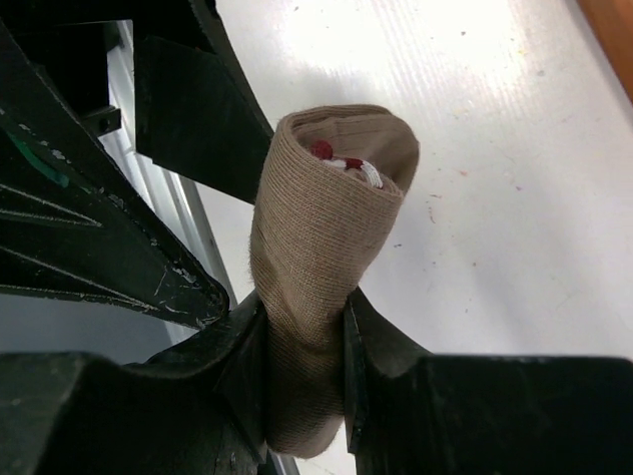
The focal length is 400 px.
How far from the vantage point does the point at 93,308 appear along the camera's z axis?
506mm

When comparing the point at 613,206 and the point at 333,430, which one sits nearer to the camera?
the point at 333,430

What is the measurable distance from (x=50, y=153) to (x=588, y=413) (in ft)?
0.315

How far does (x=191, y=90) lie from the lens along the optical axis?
144 mm

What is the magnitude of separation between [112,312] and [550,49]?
1.722 ft

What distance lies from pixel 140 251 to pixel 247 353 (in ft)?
0.115

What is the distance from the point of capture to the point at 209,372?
0.061m

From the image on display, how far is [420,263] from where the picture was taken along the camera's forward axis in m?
0.331

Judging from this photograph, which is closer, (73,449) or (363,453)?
(73,449)

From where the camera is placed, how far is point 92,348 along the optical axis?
520 mm

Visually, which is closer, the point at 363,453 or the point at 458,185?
the point at 363,453

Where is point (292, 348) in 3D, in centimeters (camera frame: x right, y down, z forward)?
(-0.6, 3.0, 10.9)

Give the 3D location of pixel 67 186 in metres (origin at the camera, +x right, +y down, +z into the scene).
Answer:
(-0.055, -0.011, 0.086)

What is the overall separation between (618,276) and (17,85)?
0.344 meters

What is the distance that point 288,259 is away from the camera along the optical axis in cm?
10.0

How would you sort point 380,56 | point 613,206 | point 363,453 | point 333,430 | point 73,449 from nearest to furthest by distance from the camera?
point 73,449
point 363,453
point 333,430
point 613,206
point 380,56

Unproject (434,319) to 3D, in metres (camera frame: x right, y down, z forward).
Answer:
(0.100, 0.070, 0.334)

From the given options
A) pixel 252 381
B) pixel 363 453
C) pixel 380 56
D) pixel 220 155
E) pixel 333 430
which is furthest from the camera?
pixel 380 56

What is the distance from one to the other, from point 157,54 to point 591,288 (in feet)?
1.028

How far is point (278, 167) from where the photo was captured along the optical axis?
0.326ft

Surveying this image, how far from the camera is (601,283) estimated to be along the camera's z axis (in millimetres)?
281

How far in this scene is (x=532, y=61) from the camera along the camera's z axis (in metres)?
0.275

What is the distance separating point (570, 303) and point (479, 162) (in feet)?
0.413
